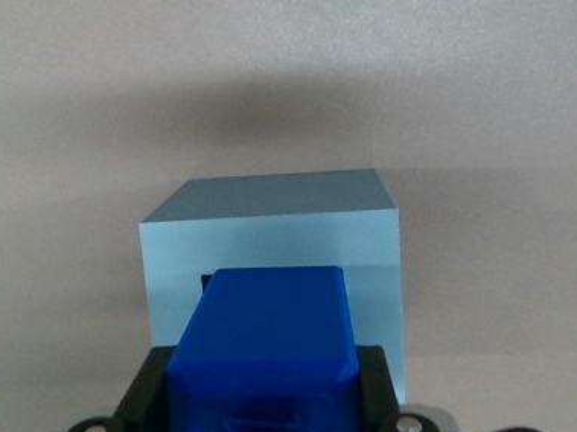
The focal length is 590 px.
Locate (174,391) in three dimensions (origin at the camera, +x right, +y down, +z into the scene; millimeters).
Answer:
(-26, 40, 138)

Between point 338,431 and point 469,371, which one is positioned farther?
point 469,371

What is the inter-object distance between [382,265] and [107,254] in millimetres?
148

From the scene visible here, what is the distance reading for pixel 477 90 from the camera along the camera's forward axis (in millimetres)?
260

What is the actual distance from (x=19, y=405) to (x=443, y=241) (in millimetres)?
227

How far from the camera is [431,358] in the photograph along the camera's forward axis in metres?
0.292

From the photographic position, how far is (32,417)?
310 millimetres

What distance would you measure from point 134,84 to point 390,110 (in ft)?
0.387

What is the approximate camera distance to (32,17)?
262 mm

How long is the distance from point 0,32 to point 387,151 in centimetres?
18.6

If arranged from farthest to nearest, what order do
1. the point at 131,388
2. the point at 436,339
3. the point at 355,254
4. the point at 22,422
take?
the point at 22,422 > the point at 436,339 > the point at 355,254 > the point at 131,388

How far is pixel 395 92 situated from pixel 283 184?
67 mm

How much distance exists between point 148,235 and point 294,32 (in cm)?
11.6

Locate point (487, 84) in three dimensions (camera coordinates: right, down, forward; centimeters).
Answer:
(9.0, -6.0, 25.9)

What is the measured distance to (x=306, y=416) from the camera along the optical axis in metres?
0.140

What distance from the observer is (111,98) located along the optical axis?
26.9 cm

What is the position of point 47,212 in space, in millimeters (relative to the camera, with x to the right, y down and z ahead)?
(-115, -2, 284)

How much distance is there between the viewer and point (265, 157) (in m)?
0.272

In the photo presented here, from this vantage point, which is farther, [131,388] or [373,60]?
[373,60]

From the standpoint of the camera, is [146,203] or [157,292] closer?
[157,292]

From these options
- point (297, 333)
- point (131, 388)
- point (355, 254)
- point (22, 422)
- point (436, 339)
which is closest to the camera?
point (131, 388)

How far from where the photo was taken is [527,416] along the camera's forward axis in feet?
0.971

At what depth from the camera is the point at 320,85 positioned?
26.3cm
